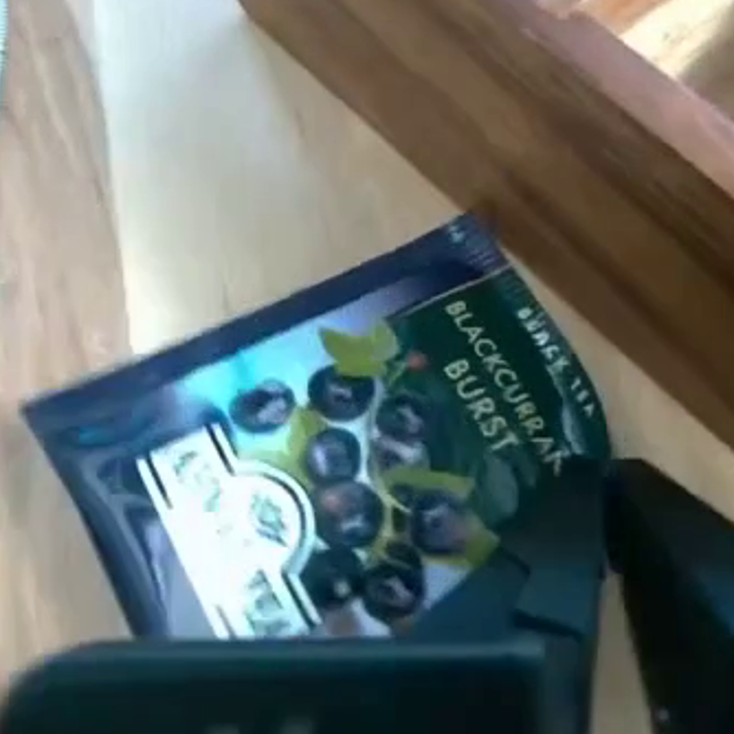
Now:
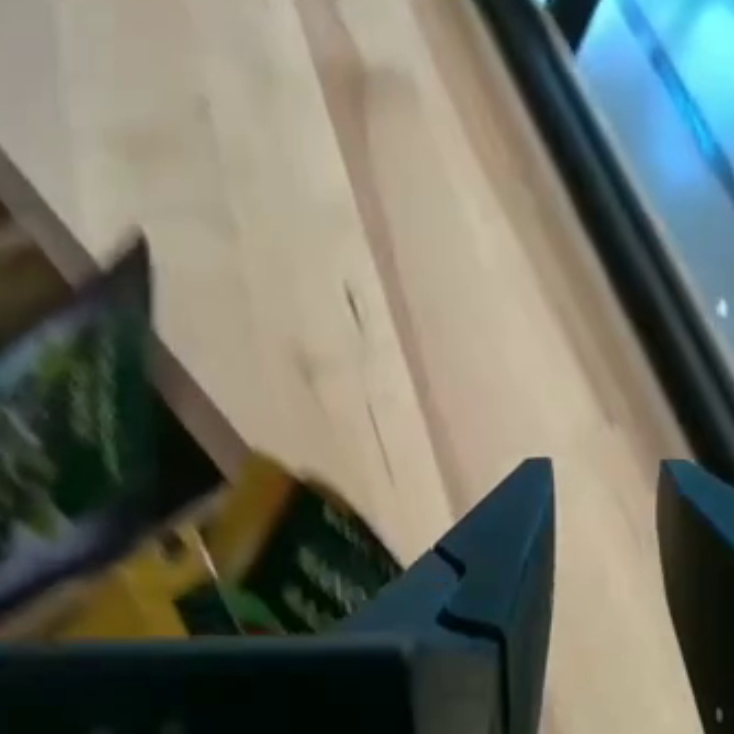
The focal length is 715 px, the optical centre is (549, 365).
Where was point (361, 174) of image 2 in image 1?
out of view
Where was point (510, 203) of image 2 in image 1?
out of view
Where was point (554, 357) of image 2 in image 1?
out of view
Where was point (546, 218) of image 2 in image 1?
out of view
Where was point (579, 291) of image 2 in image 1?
out of view
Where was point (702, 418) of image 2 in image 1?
out of view
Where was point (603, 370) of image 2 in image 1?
out of view
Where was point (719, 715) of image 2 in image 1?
on the gripper
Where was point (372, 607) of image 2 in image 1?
on the gripper
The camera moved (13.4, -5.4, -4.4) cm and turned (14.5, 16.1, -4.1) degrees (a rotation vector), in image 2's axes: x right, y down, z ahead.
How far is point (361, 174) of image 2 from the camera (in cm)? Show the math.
Same point in image 1: out of view, so can't triangulate
Depth by eye ≈ 27.5 cm
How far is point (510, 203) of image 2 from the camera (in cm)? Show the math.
Same point in image 1: out of view, so can't triangulate
Depth by eye ≈ 30.0 cm
